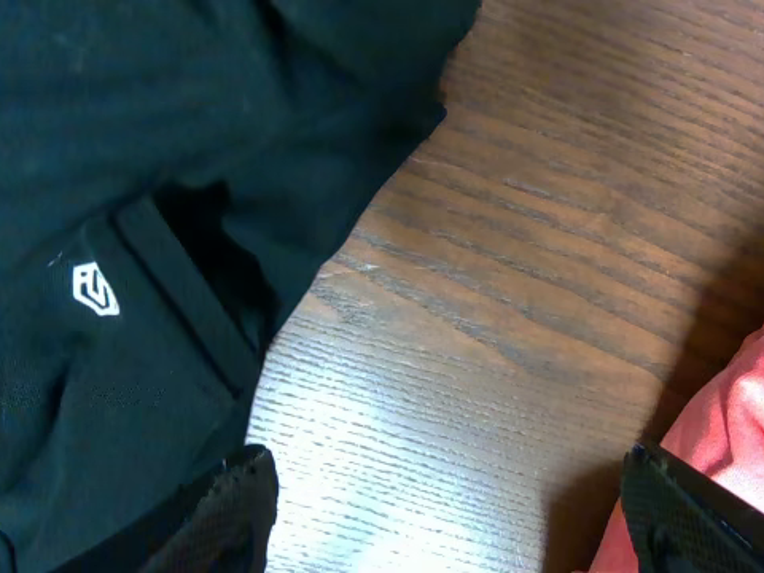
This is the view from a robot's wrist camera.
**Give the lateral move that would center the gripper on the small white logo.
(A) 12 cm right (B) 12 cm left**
(B)

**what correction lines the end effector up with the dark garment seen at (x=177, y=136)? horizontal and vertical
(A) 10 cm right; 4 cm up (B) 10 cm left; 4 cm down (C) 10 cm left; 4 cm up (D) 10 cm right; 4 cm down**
(C)

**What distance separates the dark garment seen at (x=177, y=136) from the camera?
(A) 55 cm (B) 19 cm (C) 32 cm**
(B)

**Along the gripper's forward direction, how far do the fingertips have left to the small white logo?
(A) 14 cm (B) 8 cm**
(B)

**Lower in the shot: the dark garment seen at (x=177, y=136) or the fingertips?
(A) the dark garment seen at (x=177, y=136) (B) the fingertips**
(B)

